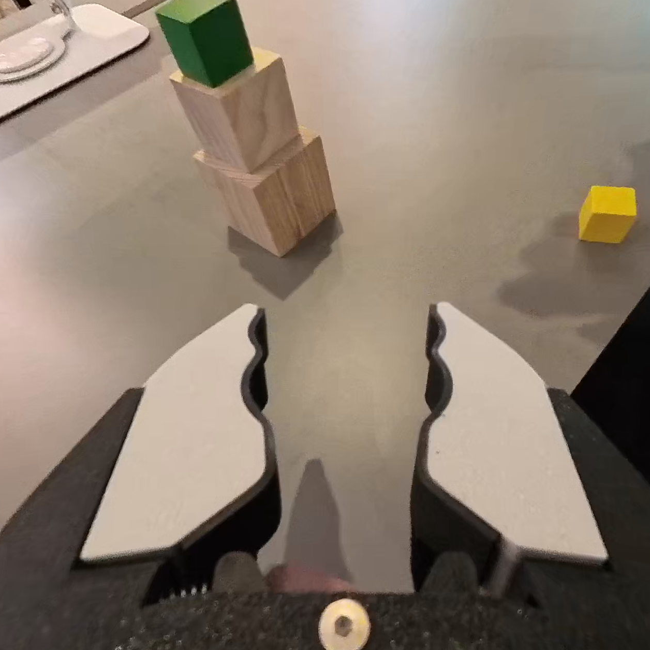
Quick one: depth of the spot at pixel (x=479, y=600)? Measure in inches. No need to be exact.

Approx. 2 in

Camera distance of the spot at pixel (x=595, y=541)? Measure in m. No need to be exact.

Approx. 0.06 m

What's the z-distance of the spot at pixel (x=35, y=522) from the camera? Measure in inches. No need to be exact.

Approx. 3 in

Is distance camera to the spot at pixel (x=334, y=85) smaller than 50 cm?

Yes

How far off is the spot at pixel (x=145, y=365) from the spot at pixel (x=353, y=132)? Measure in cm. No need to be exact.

Approx. 21 cm

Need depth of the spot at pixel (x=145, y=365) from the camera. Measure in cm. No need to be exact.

Approx. 23 cm

